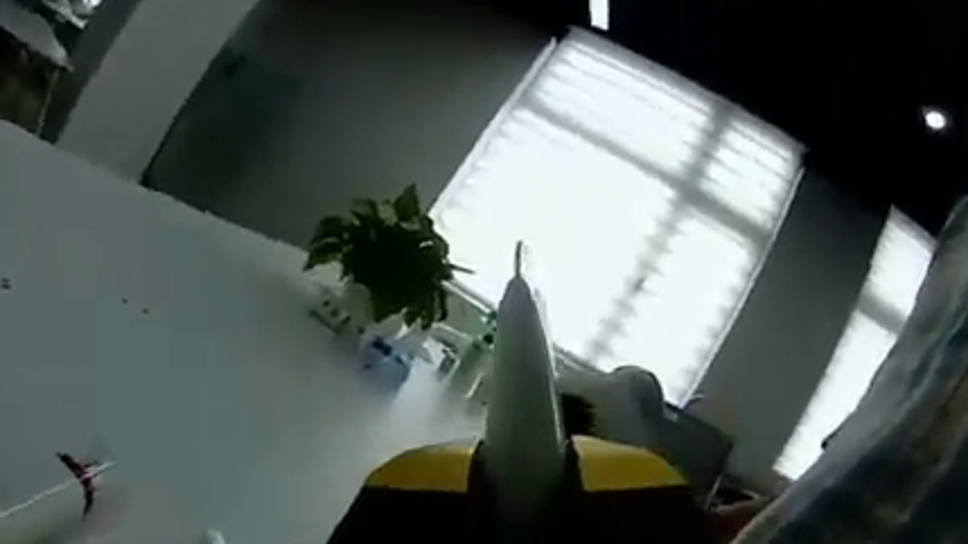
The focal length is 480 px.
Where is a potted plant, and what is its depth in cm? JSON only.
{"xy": [386, 247], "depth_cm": 107.1}
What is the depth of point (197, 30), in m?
2.089
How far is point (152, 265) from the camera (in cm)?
62.2
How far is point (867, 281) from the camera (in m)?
2.247
